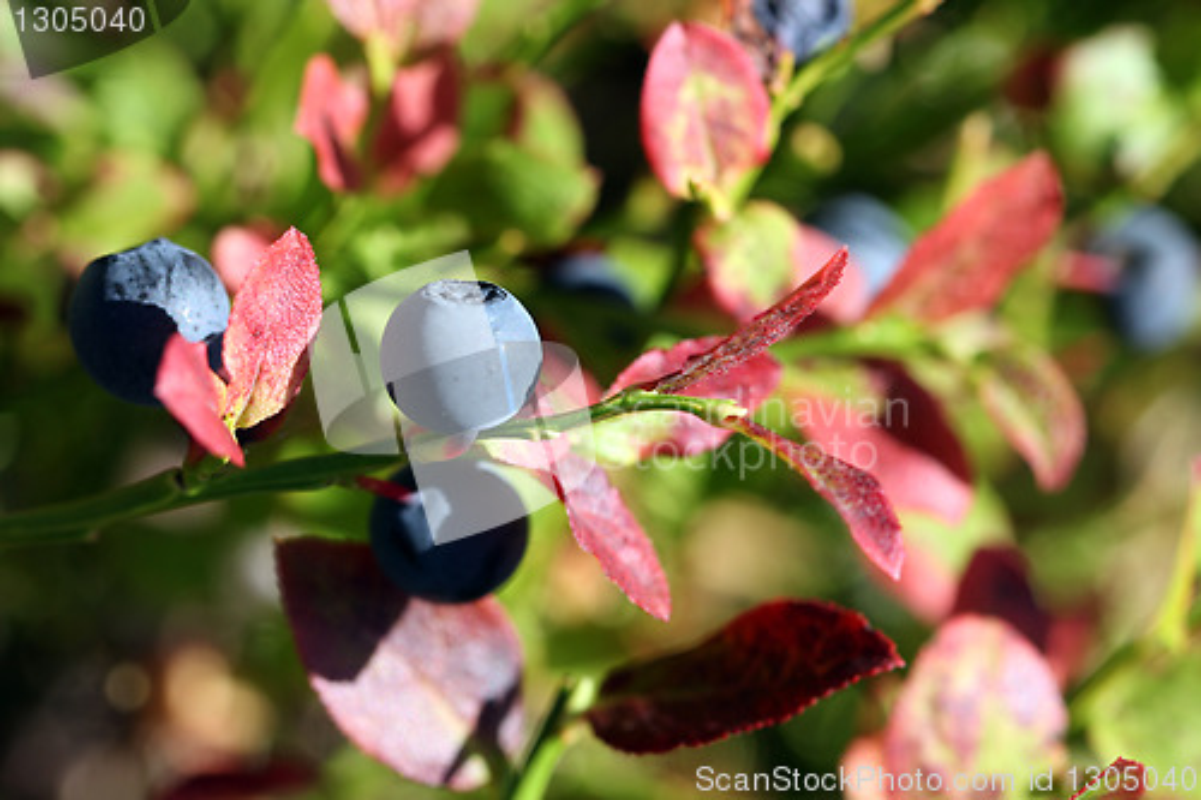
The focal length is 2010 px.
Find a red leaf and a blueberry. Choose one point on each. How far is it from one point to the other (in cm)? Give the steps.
Red leaf: pixel (741, 678), depth ≈ 10.1 cm
Blueberry: pixel (142, 313), depth ≈ 9.0 cm
Gap in the image plane ≈ 3.3 cm
Depth gap = 10.1 - 9.0 = 1.1 cm
Distance = √(gap in the image plane² + depth gap²) = √(3.3² + 1.1²) = 3.5 cm
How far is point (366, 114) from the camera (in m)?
0.117
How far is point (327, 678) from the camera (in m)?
0.102
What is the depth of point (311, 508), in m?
0.121
